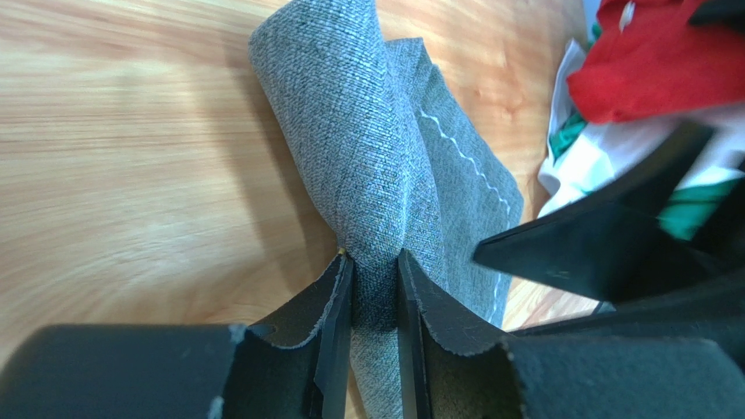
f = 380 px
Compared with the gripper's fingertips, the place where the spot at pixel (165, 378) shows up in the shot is lower.
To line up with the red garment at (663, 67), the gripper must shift right.
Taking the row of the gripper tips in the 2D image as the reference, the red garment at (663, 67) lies above it.
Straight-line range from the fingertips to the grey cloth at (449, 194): 0.095 meters.
